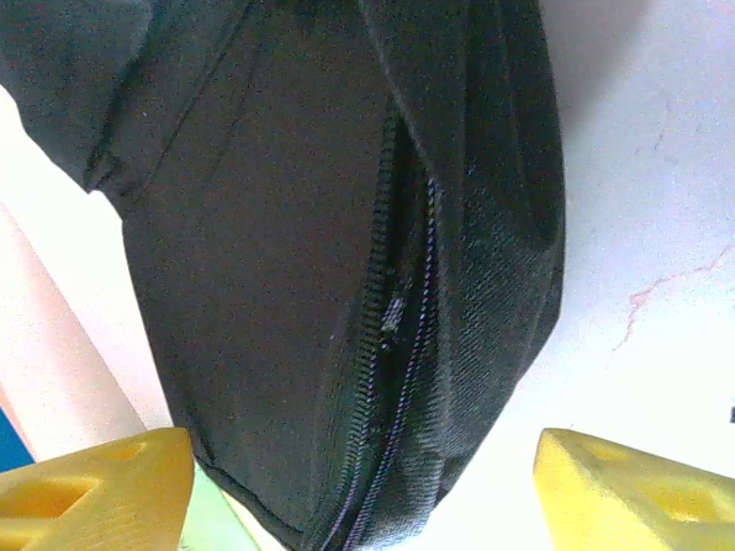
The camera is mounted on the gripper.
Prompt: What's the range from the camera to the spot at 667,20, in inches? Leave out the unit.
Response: 4.4

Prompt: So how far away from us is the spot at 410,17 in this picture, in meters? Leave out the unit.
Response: 0.085

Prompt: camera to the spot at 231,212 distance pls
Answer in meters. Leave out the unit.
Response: 0.220

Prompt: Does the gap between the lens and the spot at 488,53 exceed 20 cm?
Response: Nope.

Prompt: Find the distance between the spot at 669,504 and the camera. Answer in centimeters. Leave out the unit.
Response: 7.3

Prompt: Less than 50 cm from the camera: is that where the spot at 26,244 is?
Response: Nope.

